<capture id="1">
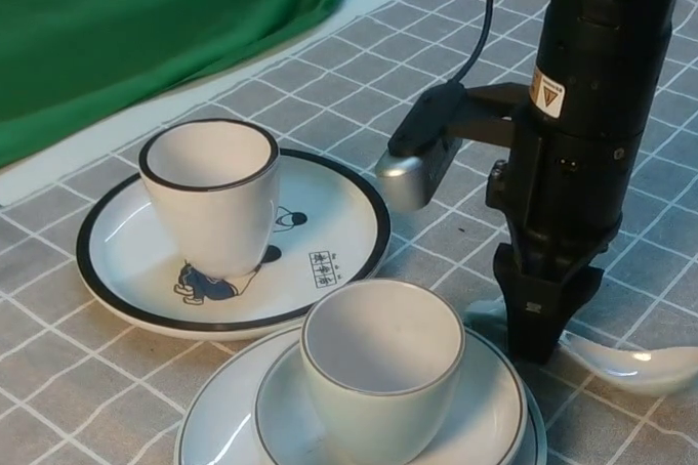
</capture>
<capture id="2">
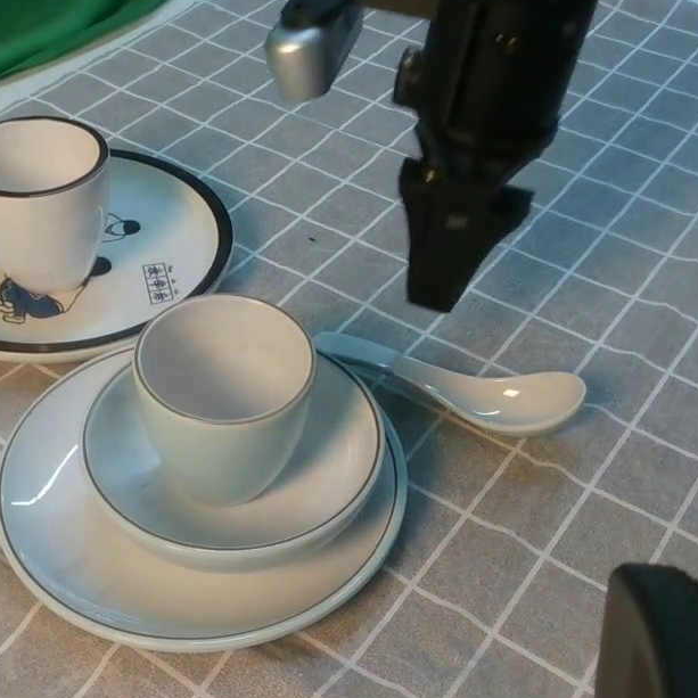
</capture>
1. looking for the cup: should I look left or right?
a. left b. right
a
